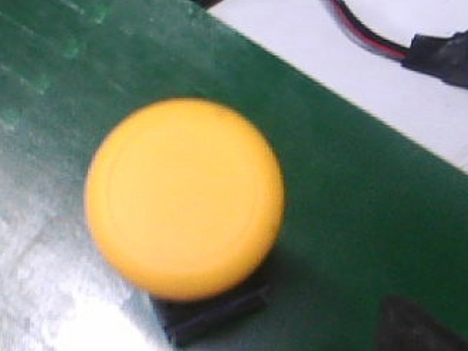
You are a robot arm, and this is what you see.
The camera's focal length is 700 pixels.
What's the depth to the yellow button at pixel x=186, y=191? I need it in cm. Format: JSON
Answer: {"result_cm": 13.9}
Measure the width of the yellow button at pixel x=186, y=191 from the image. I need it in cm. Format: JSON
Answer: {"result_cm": 4.1}
